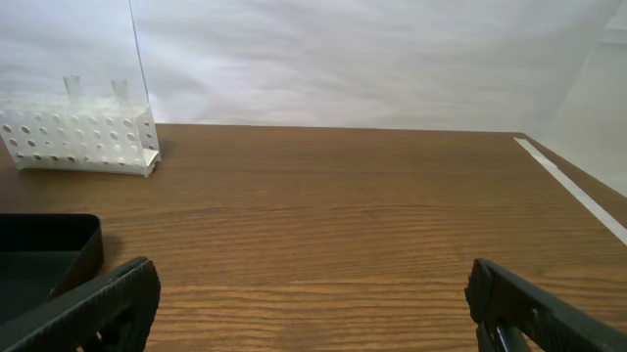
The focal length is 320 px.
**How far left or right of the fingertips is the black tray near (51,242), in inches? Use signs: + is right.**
-10.5

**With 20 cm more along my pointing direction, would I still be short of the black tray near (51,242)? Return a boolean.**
False

